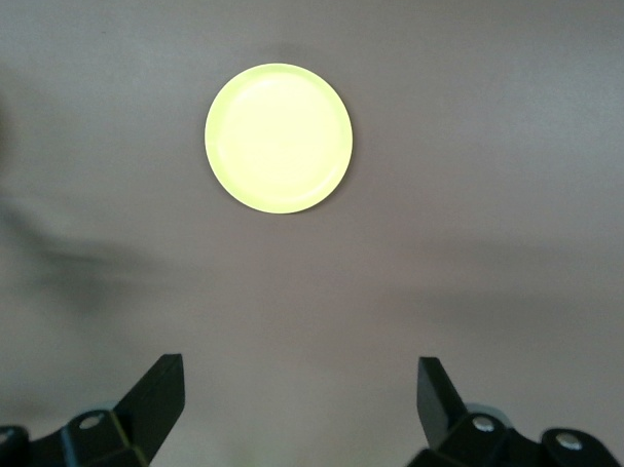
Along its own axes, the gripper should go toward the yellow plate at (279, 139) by five centimetres left and thirteen centimetres up.
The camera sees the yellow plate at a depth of fifty-one centimetres.
